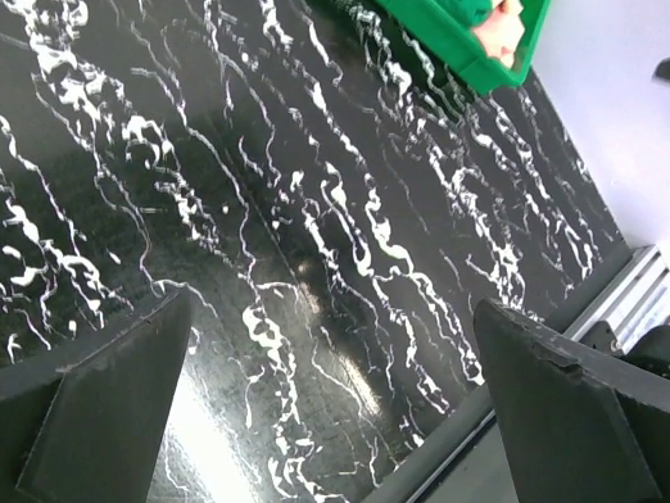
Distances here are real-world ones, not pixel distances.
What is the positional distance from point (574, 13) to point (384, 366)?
1.950 ft

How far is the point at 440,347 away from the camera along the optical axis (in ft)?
1.737

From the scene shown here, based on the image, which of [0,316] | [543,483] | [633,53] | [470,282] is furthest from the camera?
[633,53]

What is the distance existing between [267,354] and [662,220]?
66.8cm

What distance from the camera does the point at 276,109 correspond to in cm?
49.8

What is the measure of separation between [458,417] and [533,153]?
378 millimetres

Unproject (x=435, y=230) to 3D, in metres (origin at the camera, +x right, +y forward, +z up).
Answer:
(0.114, 0.564, 0.024)

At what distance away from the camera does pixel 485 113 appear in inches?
25.81

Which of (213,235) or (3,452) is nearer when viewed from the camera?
(3,452)

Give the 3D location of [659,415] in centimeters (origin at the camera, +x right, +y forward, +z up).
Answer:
(4.5, 6.9, -2.3)

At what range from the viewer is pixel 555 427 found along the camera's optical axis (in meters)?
0.098

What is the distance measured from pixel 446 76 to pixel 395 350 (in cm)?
35.9

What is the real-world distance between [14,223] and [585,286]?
2.163 feet

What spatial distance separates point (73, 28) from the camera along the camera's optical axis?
41.7cm

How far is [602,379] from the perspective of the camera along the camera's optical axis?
88 millimetres

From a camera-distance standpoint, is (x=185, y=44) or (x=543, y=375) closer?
(x=543, y=375)

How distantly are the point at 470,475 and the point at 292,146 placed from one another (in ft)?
1.240

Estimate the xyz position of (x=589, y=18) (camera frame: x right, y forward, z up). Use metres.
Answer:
(0.366, 0.706, 0.335)

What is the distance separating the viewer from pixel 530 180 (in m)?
0.669

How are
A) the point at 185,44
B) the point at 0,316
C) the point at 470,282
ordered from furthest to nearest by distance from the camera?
the point at 470,282 → the point at 185,44 → the point at 0,316

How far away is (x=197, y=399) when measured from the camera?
39.8 cm

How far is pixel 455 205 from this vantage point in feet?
1.929
